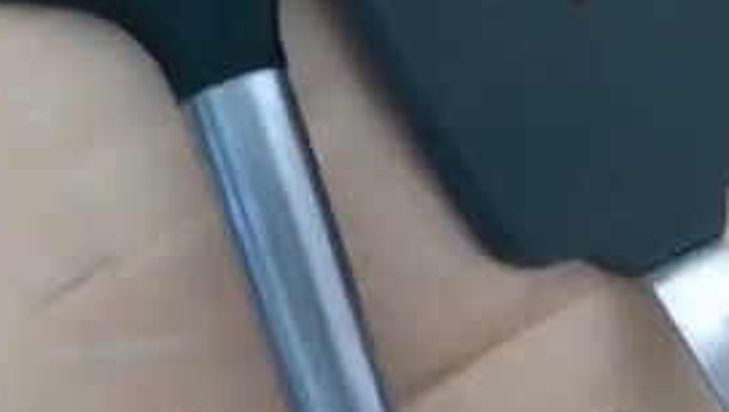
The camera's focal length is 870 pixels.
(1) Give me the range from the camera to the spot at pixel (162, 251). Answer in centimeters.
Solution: The z-distance from the camera to the spot at pixel (162, 251) is 15.9 centimeters.
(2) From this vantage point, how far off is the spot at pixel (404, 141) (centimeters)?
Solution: The spot at pixel (404, 141) lies at roughly 16.4 centimeters from the camera.
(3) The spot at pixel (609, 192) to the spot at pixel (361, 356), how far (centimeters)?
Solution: The Euclidean distance from the spot at pixel (609, 192) to the spot at pixel (361, 356) measures 5.4 centimeters.
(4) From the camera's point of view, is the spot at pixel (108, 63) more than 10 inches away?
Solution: Nope
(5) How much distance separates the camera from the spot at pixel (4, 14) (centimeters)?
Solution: The spot at pixel (4, 14) appears at a camera distance of 15.4 centimeters.
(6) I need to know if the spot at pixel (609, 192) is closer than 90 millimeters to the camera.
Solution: Nope
